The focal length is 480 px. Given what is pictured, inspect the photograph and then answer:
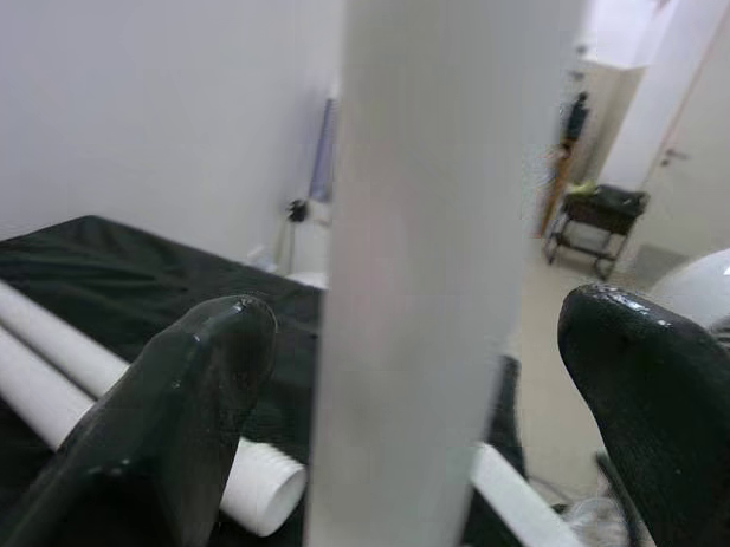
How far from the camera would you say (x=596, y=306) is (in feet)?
0.28

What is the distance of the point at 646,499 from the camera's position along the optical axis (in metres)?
0.07

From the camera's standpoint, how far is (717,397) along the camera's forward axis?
6.1 centimetres

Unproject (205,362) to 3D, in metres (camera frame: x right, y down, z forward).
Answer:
(-0.025, 0.014, 0.074)

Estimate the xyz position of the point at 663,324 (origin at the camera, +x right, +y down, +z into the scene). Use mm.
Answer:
(46, 8, 73)

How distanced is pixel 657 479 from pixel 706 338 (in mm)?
22

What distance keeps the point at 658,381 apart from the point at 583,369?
0.02 meters

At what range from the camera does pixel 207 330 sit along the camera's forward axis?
7.9 centimetres

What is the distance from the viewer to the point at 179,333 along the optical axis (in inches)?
2.95

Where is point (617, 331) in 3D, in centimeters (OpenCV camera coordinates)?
(4.2, 1.0, 8.0)

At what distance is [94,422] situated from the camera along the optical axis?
6.1 cm

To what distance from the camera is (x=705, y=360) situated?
0.07 metres

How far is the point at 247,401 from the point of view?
87 mm

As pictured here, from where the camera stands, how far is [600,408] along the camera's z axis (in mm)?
84
